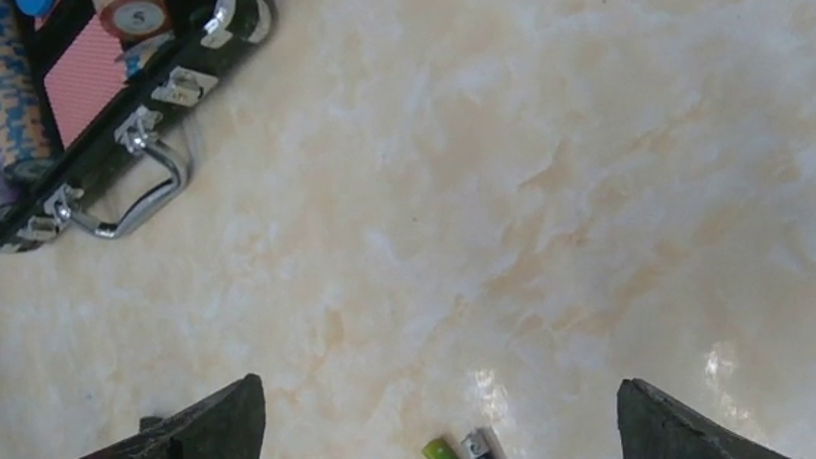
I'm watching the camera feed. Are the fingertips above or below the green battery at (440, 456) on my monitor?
above
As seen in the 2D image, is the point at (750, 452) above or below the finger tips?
below
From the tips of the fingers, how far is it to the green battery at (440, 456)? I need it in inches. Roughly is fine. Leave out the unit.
6
